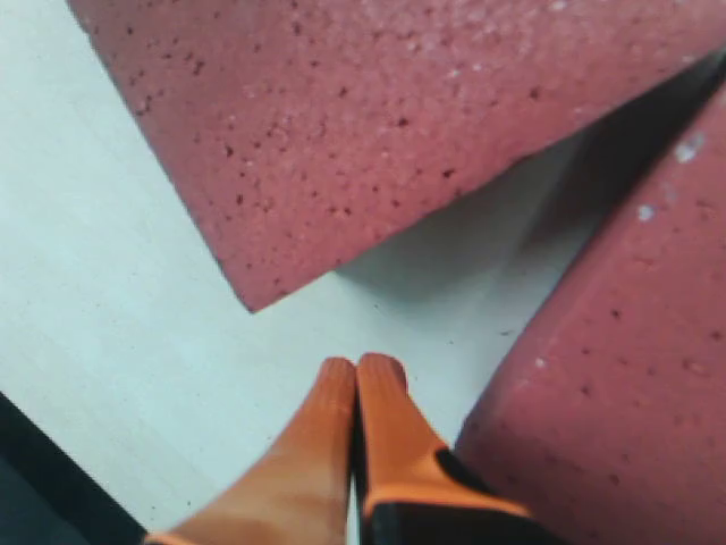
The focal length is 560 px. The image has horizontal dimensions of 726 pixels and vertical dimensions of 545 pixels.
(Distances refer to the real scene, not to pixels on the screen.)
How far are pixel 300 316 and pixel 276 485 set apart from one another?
0.381ft

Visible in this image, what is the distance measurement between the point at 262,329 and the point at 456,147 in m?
0.107

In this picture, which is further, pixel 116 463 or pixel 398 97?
pixel 116 463

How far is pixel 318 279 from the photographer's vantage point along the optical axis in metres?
0.182

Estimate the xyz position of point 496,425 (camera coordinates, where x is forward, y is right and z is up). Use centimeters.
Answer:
(11.8, 2.8, -3.7)

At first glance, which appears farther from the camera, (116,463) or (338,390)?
(116,463)

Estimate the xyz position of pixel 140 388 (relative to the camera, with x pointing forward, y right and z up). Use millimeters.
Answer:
(217, -85, -54)

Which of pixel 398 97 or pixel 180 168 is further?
pixel 180 168

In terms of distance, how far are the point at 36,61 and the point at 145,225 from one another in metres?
0.071

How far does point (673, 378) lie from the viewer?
10.2 cm

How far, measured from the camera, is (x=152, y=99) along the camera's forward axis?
137mm

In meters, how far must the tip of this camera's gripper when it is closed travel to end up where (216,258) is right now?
0.049

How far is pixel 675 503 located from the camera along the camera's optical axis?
0.106m

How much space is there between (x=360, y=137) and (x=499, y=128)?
0.095 feet

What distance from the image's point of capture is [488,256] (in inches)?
6.32

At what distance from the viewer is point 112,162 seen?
0.199m

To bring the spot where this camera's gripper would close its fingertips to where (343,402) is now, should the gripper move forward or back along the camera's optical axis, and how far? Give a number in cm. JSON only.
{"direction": "back", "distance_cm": 2.7}

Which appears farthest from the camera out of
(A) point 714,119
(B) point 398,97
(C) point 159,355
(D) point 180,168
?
(C) point 159,355

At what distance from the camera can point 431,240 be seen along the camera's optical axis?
16.6cm

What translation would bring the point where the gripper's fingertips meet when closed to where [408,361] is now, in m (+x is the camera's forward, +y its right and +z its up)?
(0.055, 0.015, -0.003)

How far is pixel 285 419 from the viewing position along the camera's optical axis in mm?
195

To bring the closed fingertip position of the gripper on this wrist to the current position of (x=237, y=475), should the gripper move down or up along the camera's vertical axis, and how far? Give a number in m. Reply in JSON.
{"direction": "down", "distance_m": 0.051}

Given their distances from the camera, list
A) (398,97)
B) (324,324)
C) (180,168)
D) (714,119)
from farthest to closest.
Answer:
(324,324) > (180,168) > (398,97) > (714,119)

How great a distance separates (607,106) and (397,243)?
0.080 metres

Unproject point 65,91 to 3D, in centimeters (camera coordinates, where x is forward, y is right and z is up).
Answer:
(20.0, -10.5, 5.6)

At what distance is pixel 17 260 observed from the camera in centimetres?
22.7
